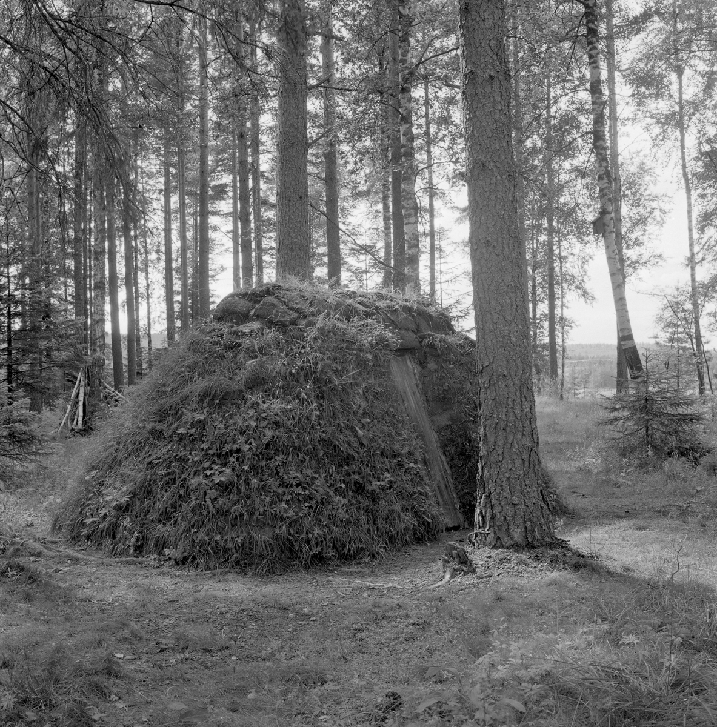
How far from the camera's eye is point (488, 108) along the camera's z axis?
531 cm

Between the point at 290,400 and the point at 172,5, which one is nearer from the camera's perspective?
the point at 172,5

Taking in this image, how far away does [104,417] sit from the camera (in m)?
11.9

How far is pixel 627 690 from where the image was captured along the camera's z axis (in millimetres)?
2367

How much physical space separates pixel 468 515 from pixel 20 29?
20.6 feet

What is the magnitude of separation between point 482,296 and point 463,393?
2447 mm

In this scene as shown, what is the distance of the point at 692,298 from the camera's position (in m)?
18.8

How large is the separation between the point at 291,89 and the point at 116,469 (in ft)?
19.6

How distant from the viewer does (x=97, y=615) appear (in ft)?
12.6

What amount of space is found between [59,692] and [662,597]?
3408 millimetres

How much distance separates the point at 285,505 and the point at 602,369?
129 ft

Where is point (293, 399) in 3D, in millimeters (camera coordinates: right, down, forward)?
(-678, 373, 5953)

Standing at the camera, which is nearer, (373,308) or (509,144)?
(509,144)

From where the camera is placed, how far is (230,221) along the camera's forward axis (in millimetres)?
28734

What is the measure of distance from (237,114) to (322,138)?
14.3 feet

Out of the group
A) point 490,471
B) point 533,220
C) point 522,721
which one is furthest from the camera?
point 533,220

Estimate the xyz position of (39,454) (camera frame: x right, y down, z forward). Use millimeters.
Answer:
(-3412, 976, 6152)

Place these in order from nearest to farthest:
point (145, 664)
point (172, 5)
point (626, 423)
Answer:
1. point (145, 664)
2. point (172, 5)
3. point (626, 423)

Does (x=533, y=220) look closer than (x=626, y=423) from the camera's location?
No

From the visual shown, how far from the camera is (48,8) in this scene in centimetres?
408

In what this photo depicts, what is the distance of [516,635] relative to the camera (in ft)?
10.8

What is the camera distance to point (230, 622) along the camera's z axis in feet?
12.7

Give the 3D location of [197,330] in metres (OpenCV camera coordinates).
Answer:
(-1.92, -0.39, 6.84)
